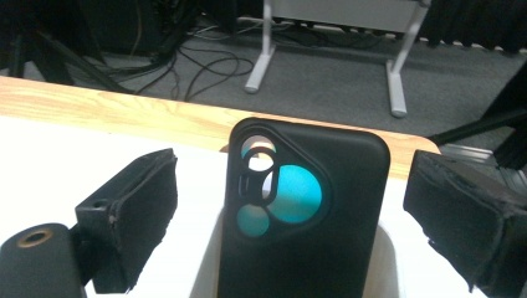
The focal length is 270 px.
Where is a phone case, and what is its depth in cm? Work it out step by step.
Position in the image: (305, 217)
Endpoints: (226, 206), (377, 220)
Size in pixels = sqrt((377 - 226)^2 + (220 - 206)^2) = 152 px
Real size: about 7.2 cm
Distance from the camera = focal length * real size / size in pixels = 270 * 7.2 / 152 = 12.8 cm
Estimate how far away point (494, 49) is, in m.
1.783
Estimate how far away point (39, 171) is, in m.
0.275
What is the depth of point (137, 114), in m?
0.368
